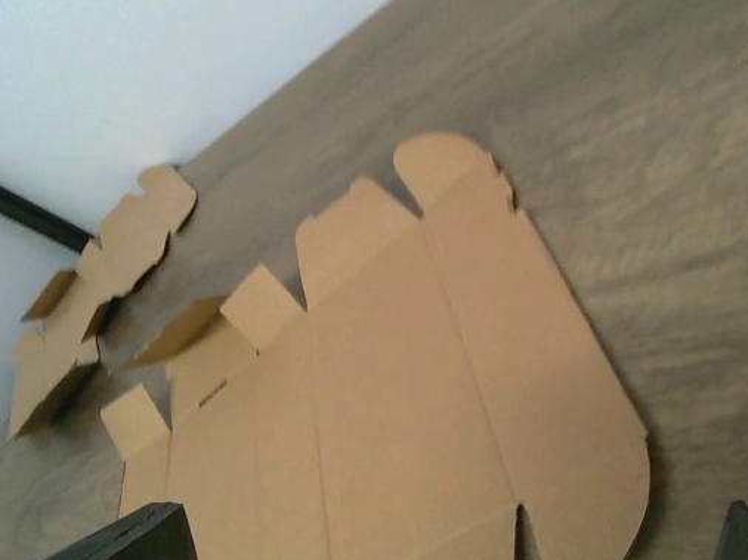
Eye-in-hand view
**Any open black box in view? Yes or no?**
no

**At which pixel can you see any paper box, and how far away, in cm? Not visible? Then just say "skip".**
(404, 448), 24.9 centimetres

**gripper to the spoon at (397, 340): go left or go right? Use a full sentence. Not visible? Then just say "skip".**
skip

